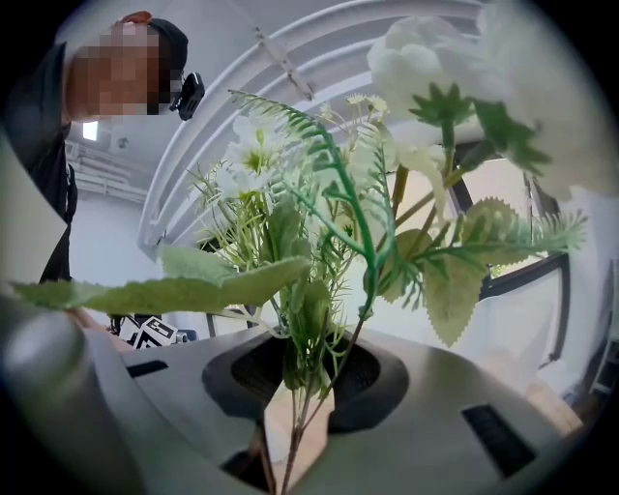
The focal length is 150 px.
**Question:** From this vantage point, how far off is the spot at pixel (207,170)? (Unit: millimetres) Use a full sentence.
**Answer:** The camera is separated from the spot at pixel (207,170) by 797 mm.

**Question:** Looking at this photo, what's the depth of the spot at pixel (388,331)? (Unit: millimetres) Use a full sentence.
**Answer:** Measured from the camera, the spot at pixel (388,331) is 725 mm away.

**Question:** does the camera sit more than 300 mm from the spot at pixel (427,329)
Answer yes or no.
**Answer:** Yes

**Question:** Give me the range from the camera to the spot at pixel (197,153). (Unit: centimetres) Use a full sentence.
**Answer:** In this image, the depth of the spot at pixel (197,153) is roughly 66.4 cm.

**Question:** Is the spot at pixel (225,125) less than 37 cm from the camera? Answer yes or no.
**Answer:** No

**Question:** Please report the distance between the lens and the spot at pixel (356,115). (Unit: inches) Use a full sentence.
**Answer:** From where the picture was taken, the spot at pixel (356,115) is about 22.9 in away.

